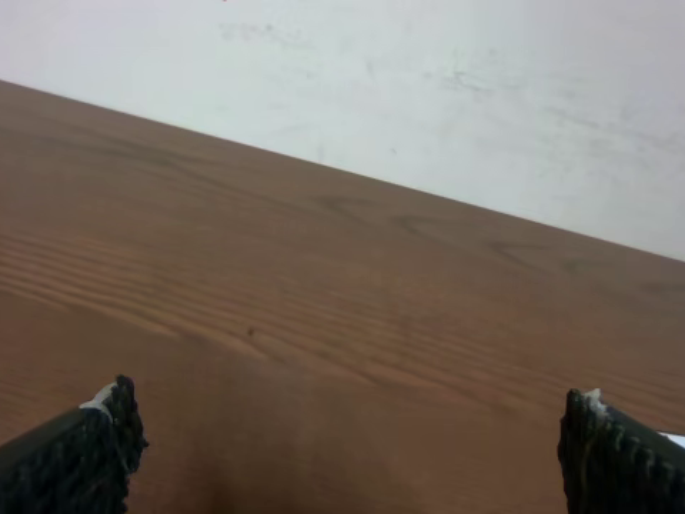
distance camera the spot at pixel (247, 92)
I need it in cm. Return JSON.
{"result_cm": 57.3}

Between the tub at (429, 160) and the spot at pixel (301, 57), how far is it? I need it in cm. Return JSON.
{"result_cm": null}

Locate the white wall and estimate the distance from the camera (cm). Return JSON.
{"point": [467, 86], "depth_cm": 54.1}

